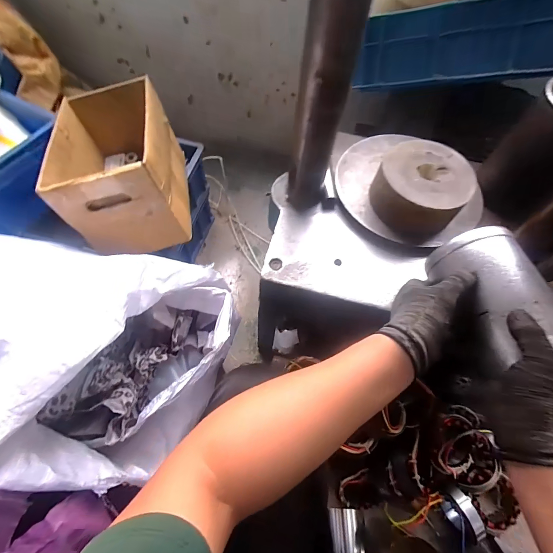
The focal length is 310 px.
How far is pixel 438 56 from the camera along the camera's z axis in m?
0.579

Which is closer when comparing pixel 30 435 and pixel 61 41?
pixel 30 435

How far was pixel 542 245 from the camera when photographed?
0.489 metres

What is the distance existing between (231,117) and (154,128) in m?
0.629

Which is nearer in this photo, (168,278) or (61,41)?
(168,278)

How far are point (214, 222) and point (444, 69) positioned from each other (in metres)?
0.735

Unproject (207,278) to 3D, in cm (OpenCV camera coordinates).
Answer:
(-13.8, 0.4, 63.1)

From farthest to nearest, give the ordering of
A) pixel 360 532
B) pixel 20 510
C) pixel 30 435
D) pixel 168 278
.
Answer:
pixel 360 532, pixel 168 278, pixel 30 435, pixel 20 510

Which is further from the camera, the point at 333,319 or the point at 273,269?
the point at 333,319

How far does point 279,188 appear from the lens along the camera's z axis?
0.582 metres

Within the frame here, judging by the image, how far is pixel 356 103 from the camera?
939mm

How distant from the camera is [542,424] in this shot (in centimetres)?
29.2

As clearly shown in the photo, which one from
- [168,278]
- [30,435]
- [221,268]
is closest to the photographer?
[30,435]

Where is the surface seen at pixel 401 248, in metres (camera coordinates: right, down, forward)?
(0.209, -0.046, 0.525)

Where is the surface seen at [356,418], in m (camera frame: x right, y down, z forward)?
(0.085, 0.150, 0.332)

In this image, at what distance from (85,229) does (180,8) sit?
0.741 meters

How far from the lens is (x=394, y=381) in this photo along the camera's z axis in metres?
0.336

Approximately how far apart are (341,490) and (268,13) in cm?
118.4

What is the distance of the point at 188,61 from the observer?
3.269 feet

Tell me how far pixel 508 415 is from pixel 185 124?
126.5 cm

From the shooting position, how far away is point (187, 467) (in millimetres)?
285

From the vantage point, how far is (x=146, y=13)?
91.1 centimetres

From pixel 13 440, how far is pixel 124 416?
0.456 feet
